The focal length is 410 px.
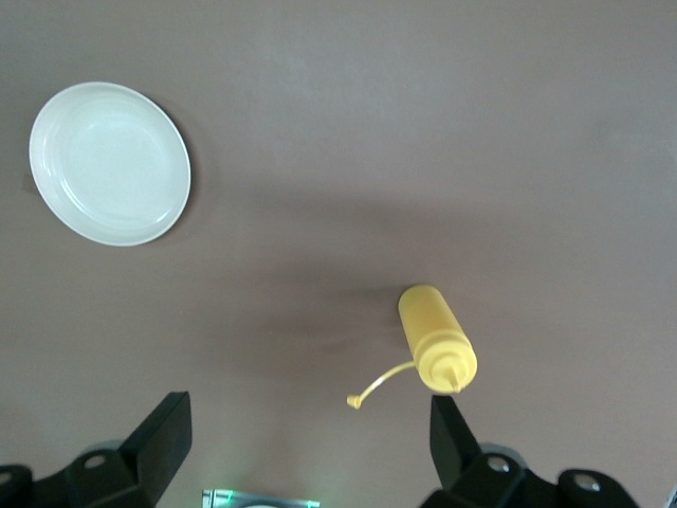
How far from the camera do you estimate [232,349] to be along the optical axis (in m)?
0.61

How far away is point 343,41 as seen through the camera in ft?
1.59

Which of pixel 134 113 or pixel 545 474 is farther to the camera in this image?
pixel 545 474

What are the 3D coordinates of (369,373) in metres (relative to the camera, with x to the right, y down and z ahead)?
(0.043, 0.177, 0.617)

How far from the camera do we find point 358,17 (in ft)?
1.57

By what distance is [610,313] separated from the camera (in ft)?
1.93

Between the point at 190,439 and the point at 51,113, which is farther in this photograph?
the point at 51,113

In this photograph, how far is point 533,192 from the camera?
53.7 centimetres

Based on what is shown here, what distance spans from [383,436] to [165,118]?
0.56 meters

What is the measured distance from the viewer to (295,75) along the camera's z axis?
49.7 cm

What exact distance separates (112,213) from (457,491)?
56.9cm

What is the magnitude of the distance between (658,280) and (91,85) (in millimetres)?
786

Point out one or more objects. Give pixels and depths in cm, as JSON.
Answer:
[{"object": "bottle", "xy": [437, 338], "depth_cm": 41.1}]

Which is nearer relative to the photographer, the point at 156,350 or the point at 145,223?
the point at 145,223

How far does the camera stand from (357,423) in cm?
64.4

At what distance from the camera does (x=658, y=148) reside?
0.52m

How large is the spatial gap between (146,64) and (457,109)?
0.39m

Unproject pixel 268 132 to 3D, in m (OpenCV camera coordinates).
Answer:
(-0.092, -0.155, 0.516)
